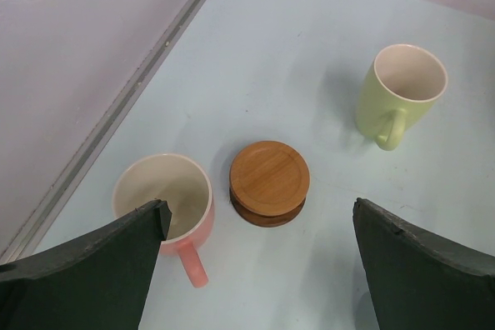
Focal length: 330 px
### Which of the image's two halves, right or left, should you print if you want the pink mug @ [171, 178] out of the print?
right

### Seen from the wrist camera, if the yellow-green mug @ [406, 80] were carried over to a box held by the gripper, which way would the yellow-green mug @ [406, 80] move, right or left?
left

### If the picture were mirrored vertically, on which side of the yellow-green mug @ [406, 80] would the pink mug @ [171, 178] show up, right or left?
left

